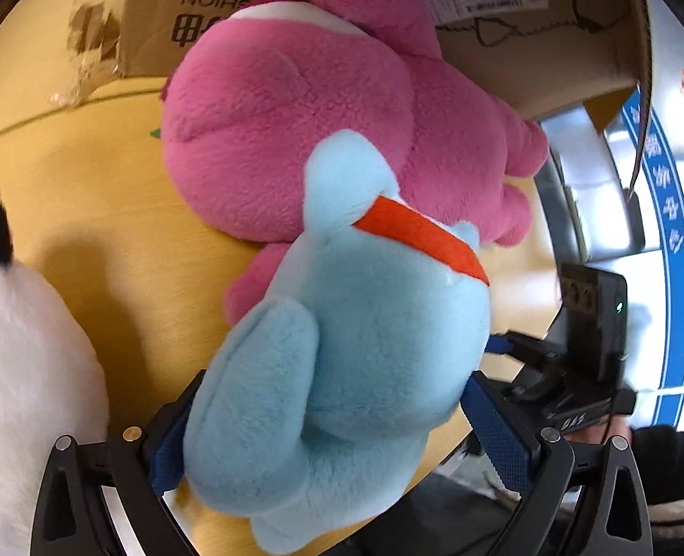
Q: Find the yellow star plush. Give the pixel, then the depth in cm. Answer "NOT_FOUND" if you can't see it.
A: NOT_FOUND
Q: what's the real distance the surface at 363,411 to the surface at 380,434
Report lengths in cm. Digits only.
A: 1.3
